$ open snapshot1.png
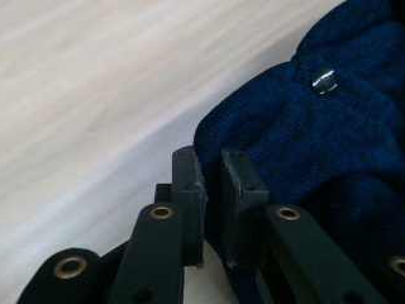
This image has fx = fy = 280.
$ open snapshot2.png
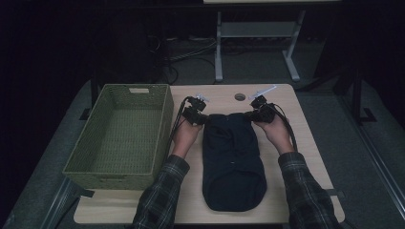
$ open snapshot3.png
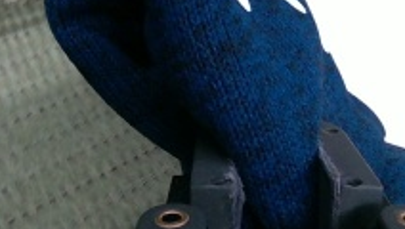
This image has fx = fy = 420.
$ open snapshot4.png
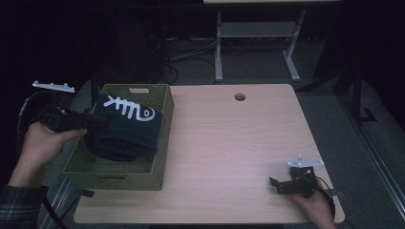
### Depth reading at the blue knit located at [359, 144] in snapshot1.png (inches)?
approximately 4.2 in

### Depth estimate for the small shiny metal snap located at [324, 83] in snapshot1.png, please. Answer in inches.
approximately 4.4 in

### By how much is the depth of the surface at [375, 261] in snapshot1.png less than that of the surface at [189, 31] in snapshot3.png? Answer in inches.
1.0 in

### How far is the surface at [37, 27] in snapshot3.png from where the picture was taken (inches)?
approximately 15.5 in

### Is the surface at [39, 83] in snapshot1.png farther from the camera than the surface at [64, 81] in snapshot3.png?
no

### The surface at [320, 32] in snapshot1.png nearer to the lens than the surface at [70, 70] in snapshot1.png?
yes

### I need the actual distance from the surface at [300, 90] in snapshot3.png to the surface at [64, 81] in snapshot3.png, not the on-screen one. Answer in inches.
approximately 12.4 in

